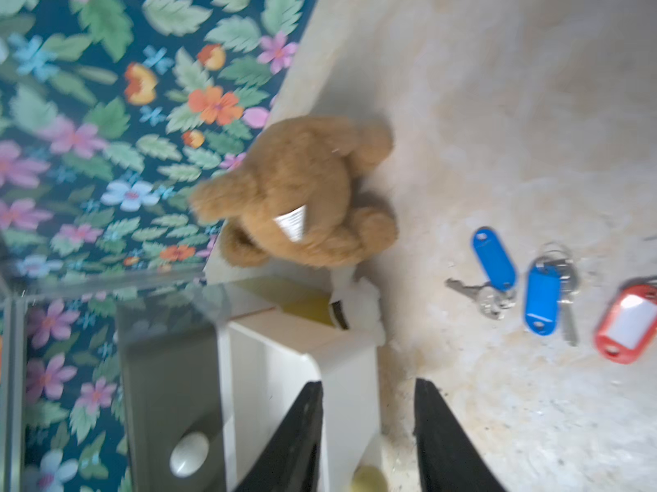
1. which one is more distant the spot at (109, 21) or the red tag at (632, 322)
the spot at (109, 21)
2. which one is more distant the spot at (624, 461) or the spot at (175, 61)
the spot at (175, 61)
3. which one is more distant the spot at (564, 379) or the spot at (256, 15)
the spot at (256, 15)
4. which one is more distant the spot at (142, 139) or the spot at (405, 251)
the spot at (142, 139)
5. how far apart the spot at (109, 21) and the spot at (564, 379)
58.2 centimetres
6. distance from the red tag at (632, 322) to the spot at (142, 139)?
65.3 centimetres
